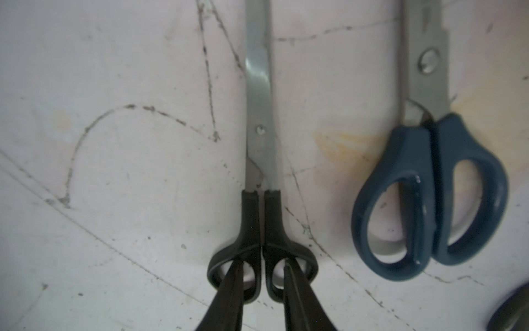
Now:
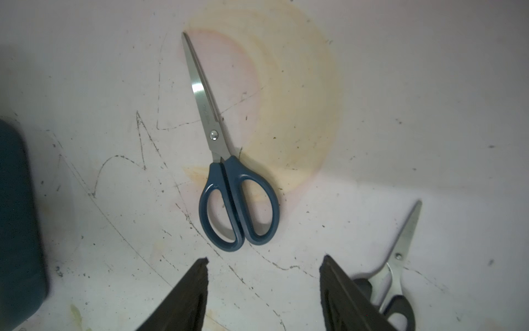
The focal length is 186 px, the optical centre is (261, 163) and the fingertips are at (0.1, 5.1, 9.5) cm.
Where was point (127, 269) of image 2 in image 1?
[167, 322]
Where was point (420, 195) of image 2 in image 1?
out of view
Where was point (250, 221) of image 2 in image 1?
[449, 230]
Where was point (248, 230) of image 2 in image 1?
[445, 246]
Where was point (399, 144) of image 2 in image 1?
out of view
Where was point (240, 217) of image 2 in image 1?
[444, 228]
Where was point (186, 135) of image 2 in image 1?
[338, 57]
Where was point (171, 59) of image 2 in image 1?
out of view
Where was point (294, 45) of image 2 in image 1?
out of view
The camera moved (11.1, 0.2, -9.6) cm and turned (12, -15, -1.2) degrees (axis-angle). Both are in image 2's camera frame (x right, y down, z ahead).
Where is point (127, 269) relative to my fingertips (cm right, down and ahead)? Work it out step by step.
Same point in image 1: (167, 322)
Lens distortion: small
Corrected for the turn = (167, 322) rotated by (-12, 15, 1.2) degrees = (204, 379)
Disparity in y = 379 - 269 = 110 px
Pixels from centre = 379 - 163 = 216 px
Depth = (focal length × move down - pixels from centre × move ahead) / disparity = (186 × 0.2 - 216 × (-9.6)) / 110 = (37.2 - (-2073.6)) / 110 = 2110.8 / 110 = 19.2 cm
Right of the camera ≈ -13.9 cm
Down from the camera ≈ 10.3 cm
Offset = (right, down, depth) - fingertips = (-13.9, 10.3, 19.2) - (0.1, 5.1, 9.5) = (-14.0, 5.2, 9.7) cm
Between the fingers? no
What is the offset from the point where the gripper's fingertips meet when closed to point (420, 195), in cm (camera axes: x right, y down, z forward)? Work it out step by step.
Same point in image 1: out of view, so can't triangulate
Estimated depth ≈ 12.7 cm
Right of the camera = (x - centre x) × depth / focal length = (420 - 261) × 12.7 / 186 = 10.9 cm
Down from the camera = (y - centre y) × depth / focal length = (195 - 163) × 12.7 / 186 = 2.2 cm
Offset = (right, down, depth) - fingertips = (10.9, 2.2, 12.7) - (0.1, 5.1, 9.5) = (10.8, -2.9, 3.2) cm
Between the fingers? no
